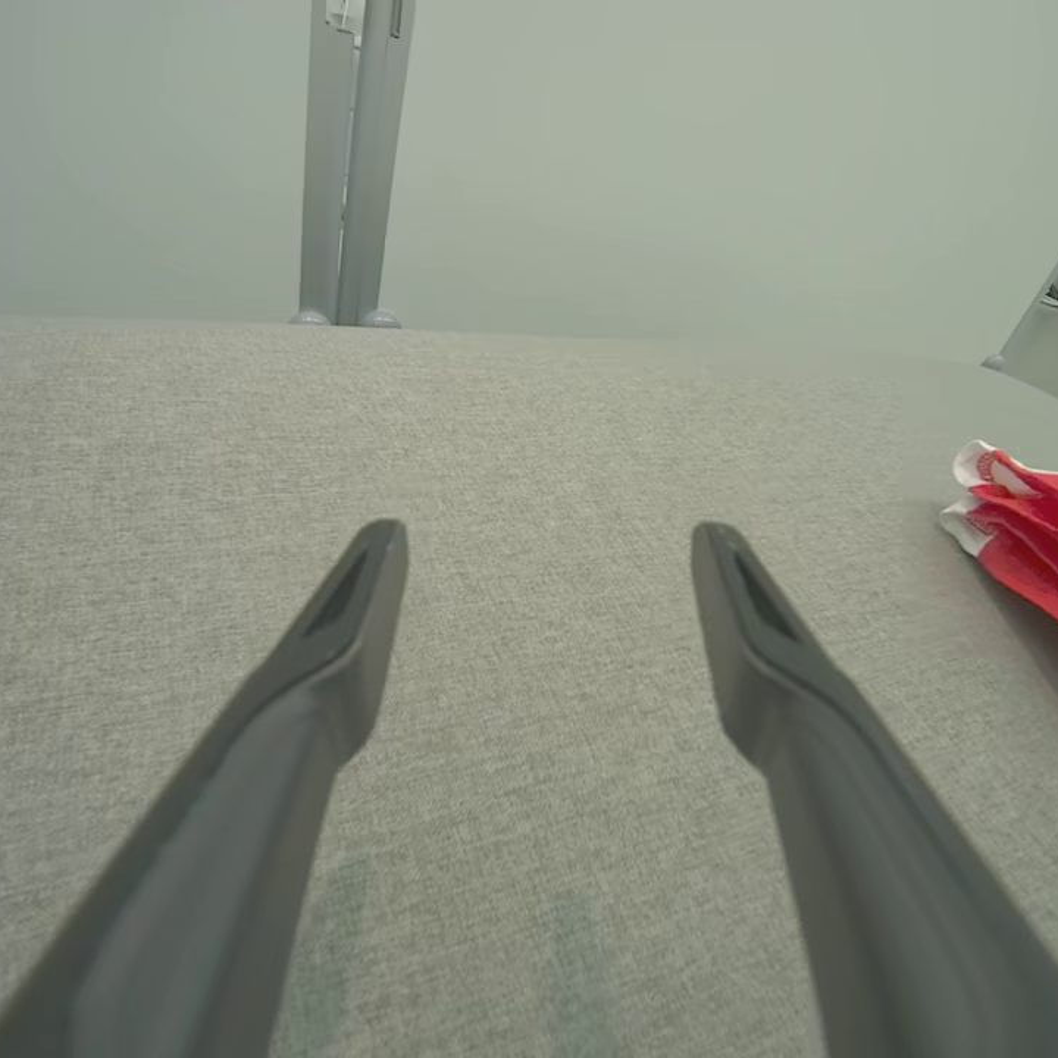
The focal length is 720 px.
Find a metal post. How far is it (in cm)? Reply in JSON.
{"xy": [348, 162], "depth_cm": 59.8}
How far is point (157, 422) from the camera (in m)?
0.25
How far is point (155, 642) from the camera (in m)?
0.18
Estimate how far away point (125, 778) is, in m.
0.15
